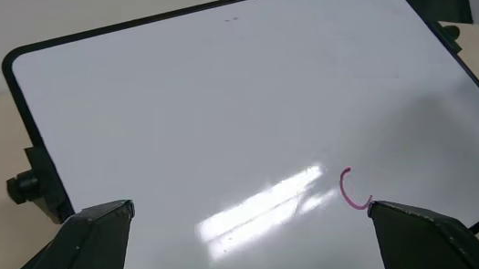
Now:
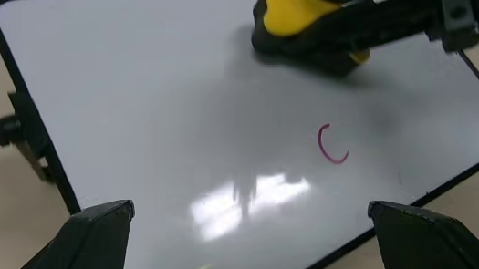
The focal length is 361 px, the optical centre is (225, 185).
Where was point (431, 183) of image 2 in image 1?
hidden
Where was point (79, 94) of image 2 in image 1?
[95, 146]
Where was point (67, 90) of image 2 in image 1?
[83, 142]
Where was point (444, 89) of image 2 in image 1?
[467, 124]
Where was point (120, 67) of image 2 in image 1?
[136, 116]
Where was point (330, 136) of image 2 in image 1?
[352, 180]
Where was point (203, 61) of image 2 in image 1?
[219, 106]
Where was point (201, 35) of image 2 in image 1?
[216, 78]
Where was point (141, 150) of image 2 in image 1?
[159, 203]
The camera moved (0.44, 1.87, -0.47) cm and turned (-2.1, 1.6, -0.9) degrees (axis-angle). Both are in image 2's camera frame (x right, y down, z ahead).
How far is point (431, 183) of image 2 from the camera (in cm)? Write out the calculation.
Match in image 1: hidden, so can't triangulate
Estimated depth ≈ 20.7 cm
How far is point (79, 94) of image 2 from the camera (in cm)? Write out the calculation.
Match in image 1: (95, 146)
Lens distortion: small
Without the rotation = (95, 146) rotated by (2.1, -1.6, 0.9) degrees = (84, 130)
Shift in y = 130 - 94 = 36 px
Pixels from centre = 130 - 185 = -55 px
Depth = (focal length · move down - pixels from centre · move ahead) / shift = (361 · 1.87 - (-55) · (-0.47)) / 36 = (675.07 - 25.85) / 36 = 649.22 / 36 = 18.0 cm
